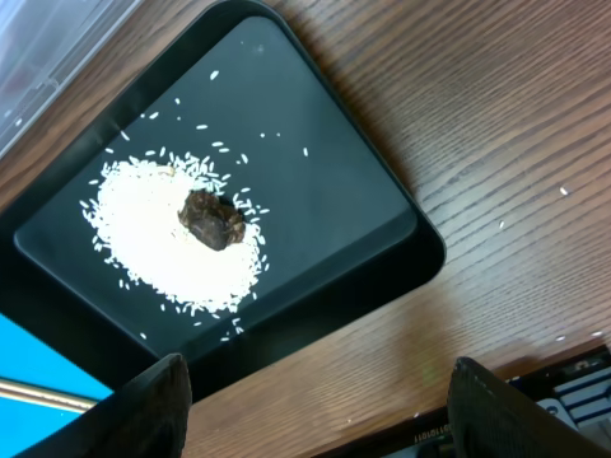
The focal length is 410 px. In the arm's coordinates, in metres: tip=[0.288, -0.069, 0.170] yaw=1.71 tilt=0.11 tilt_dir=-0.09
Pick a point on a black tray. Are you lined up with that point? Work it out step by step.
Black tray: at (31, 267)
Spot straight below the gripper: (327, 134)
Error right in the picture ≈ -0.217 m
Error up in the picture ≈ -0.105 m
Picture right, in the arm's axes = (cos(yaw), sin(yaw)) = (cos(1.71), sin(1.71)) = (-0.139, 0.990)
Picture up, in the arm's axes = (-sin(yaw), cos(yaw)) = (-0.990, -0.139)
Move = error right · picture right + error up · picture up = -0.217 · (-0.139, 0.990) + (-0.105) · (-0.990, -0.139) = (0.134, -0.200) m
Goal = tip + move = (0.288, -0.069) + (0.134, -0.200) = (0.422, -0.269) m
Distance to move = √(0.134² + (-0.200)²) = 0.241 m
Lined up (within 0.02 m)? 0.241 ≥ 0.02, so no
